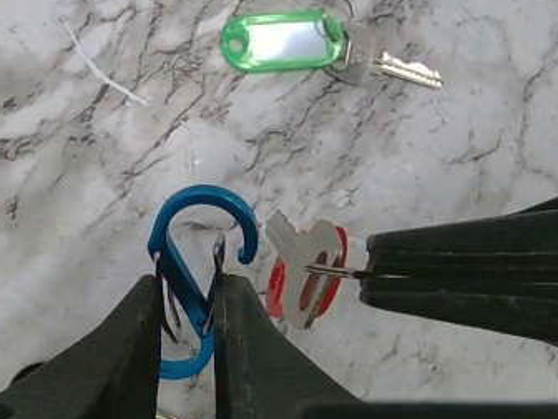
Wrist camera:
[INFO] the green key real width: 2.2 cm
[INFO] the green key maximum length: 5.0 cm
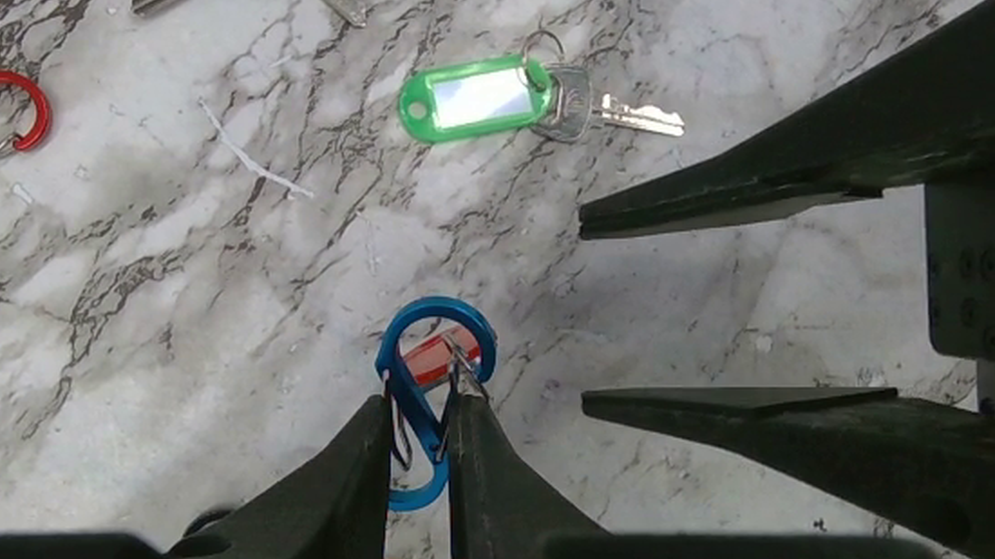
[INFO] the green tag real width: 2.2 cm
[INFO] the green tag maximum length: 4.9 cm
